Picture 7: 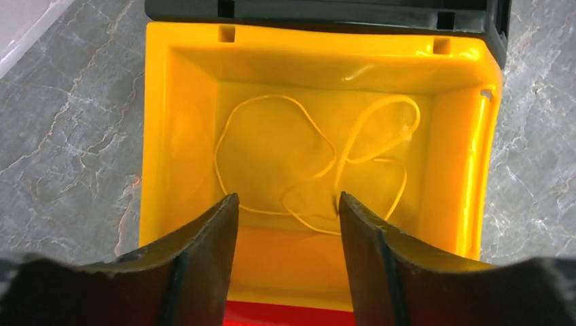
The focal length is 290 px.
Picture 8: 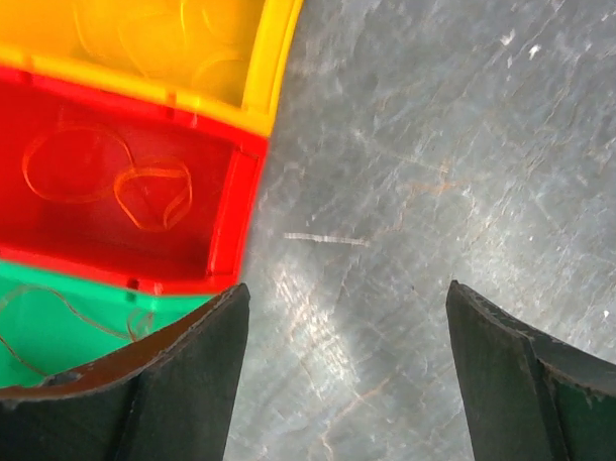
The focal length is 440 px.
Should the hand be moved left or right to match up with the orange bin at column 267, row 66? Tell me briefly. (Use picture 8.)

Confirmed: left.

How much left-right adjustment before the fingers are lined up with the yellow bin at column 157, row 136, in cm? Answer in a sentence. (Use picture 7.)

I'd say 5.6 cm left.

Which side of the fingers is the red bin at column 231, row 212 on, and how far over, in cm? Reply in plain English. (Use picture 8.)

8.4 cm left to line up with the red bin at column 231, row 212.

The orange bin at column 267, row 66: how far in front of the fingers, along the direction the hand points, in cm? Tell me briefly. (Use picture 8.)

Around 20.8 cm forward.

